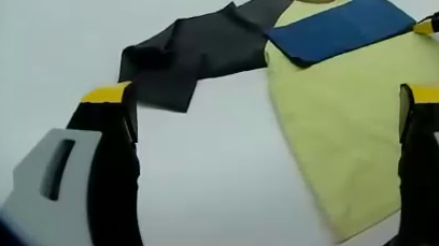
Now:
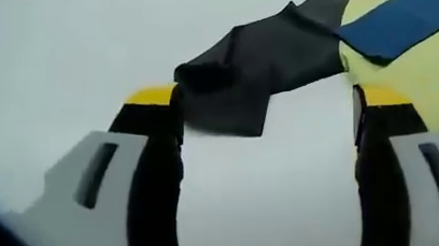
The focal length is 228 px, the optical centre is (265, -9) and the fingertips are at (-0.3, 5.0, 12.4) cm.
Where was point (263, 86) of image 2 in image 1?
[193, 72]
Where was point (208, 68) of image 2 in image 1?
[150, 51]
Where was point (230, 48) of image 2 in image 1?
[172, 37]
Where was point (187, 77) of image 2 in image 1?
[132, 58]
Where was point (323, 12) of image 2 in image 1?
[260, 14]
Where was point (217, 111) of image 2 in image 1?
[153, 88]
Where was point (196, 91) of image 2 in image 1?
[138, 69]
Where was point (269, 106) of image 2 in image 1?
[196, 89]
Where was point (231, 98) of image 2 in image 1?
[166, 78]
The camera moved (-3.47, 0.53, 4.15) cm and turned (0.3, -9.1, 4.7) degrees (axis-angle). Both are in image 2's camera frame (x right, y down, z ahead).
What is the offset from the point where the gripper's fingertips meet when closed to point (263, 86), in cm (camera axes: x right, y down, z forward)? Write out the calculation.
Same point in image 1: (193, 72)
Lens distortion: too large to triangulate
Depth ~ 22.5 cm
Right of the camera ~ -0.2 cm
Down from the camera ~ 10.1 cm
Offset = (right, down, depth) - fingertips = (-0.2, 10.1, 22.5) - (-0.3, 5.0, 12.4) = (0.1, 5.1, 10.1) cm
Between the fingers? no
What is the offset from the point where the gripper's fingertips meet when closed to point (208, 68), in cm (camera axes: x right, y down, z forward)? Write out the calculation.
Same point in image 1: (150, 51)
Lens distortion: too large to triangulate
Depth ~ 22.7 cm
Right of the camera ~ -6.1 cm
Down from the camera ~ 8.2 cm
Offset = (right, down, depth) - fingertips = (-6.1, 8.2, 22.7) - (-0.3, 5.0, 12.4) = (-5.8, 3.2, 10.3) cm
Between the fingers? no
